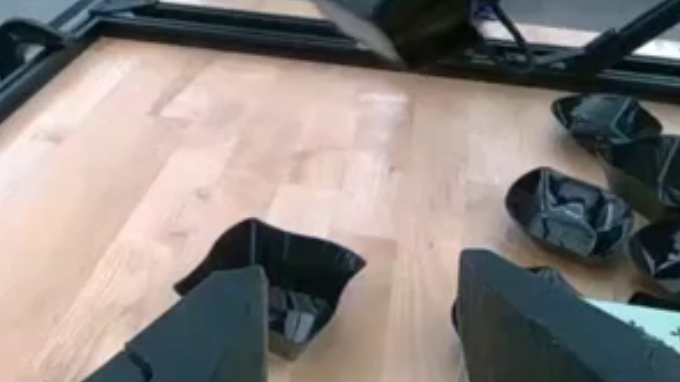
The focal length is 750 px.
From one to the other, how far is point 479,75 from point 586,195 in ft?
0.806

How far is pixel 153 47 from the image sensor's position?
77.9cm

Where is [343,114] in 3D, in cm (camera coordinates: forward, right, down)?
(68.2, 0.2, -7.0)

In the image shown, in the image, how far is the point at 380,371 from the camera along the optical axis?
43.0 centimetres

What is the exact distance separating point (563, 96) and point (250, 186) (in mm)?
343

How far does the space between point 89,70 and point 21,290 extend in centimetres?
32.7

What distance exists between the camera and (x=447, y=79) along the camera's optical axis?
29.87 inches

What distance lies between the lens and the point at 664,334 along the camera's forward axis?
0.271 m

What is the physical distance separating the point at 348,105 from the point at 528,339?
2.049ft

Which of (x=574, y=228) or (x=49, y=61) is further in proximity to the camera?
(x=49, y=61)

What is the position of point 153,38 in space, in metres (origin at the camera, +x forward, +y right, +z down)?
(0.793, -0.203, -0.166)

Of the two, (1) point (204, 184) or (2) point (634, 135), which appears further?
(2) point (634, 135)

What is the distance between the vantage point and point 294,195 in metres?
0.568

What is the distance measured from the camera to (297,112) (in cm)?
68.0

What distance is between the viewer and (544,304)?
88mm

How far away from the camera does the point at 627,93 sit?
0.753 metres

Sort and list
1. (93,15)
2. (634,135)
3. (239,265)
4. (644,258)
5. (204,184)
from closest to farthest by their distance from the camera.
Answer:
(239,265), (644,258), (204,184), (634,135), (93,15)

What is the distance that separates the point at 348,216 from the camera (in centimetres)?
55.3

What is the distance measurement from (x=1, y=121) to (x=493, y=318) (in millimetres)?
623

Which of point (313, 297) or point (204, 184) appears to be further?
point (204, 184)

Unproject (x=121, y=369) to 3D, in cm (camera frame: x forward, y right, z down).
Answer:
(7.1, -2.1, 1.7)

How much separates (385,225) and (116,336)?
206mm

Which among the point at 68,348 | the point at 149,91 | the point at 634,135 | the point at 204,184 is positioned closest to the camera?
the point at 68,348
